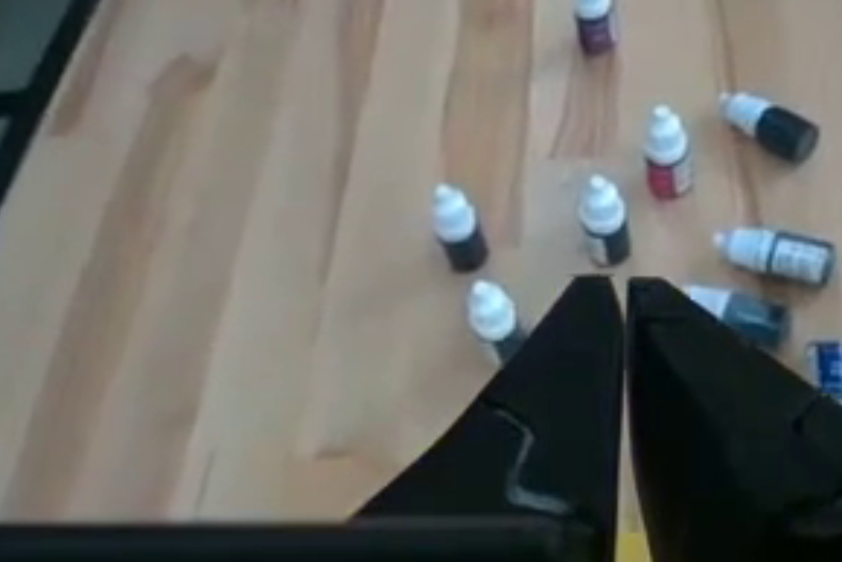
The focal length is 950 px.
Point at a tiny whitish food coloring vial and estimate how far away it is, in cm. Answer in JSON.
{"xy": [773, 254], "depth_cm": 37.6}
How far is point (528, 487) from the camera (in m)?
0.062
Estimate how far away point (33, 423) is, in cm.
39.9
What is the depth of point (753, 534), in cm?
6.6
